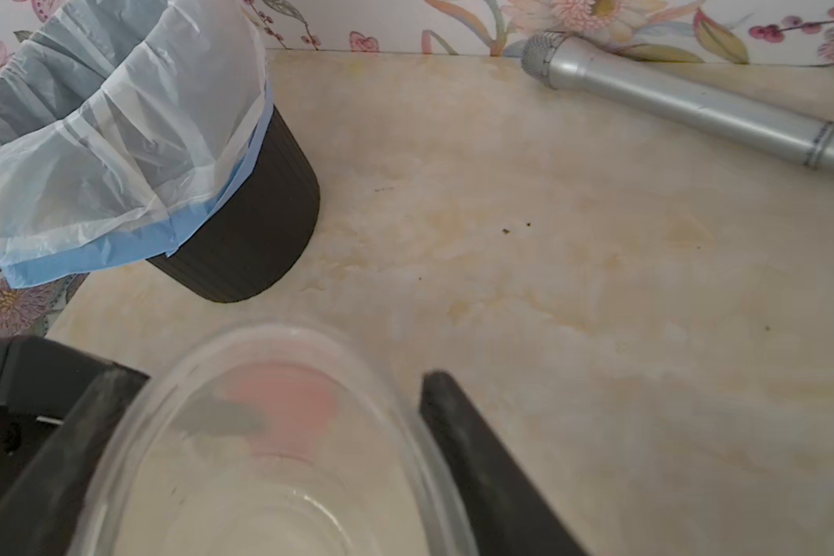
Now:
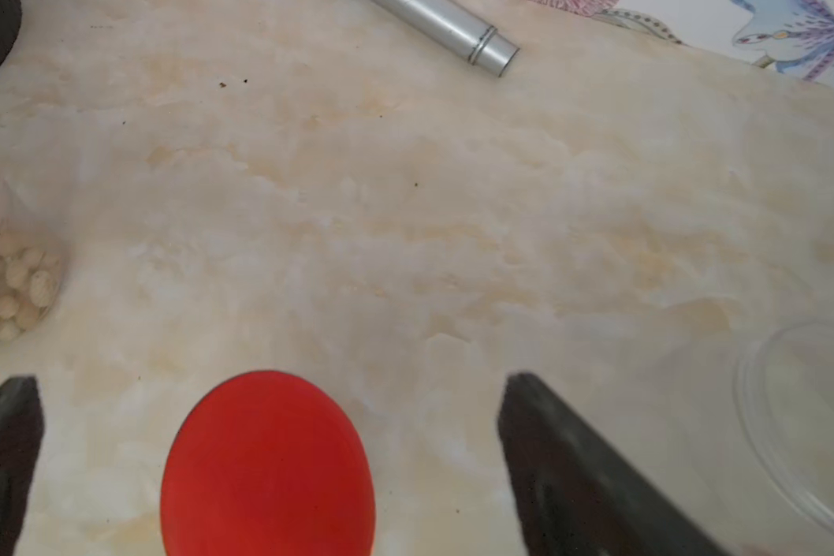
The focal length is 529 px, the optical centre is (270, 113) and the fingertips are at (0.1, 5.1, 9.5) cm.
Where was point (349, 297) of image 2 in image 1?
[706, 469]
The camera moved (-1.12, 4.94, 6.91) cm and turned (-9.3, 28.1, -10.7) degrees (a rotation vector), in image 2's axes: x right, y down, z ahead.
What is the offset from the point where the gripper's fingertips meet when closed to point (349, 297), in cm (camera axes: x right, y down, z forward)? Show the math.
In image 1: (706, 469)
Lens distortion: small, but non-square pixels can throw off triangulation
Estimated depth ≈ 32.1 cm
Right of the camera ≈ 4.8 cm
Down from the camera ≈ 10.4 cm
From the fingertips = (right, down, depth) − fingertips = (4.8, 10.4, 32.1) − (0.1, 5.1, 9.5) = (4.7, 5.3, 22.6) cm
Would closing now pinch that exact spot? no
